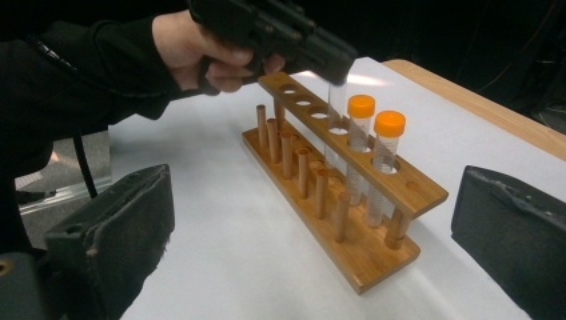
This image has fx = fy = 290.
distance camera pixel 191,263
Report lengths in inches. Looks like 10.3 inches.
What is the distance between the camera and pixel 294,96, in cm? Pixel 294,96 sits about 31.6 centimetres away.
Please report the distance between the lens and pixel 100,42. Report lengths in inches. That's 10.0 inches.
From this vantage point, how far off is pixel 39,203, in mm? It's about 1196 millimetres away.
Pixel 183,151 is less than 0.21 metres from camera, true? no
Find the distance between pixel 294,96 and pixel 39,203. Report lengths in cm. It's about 137.3 centimetres.
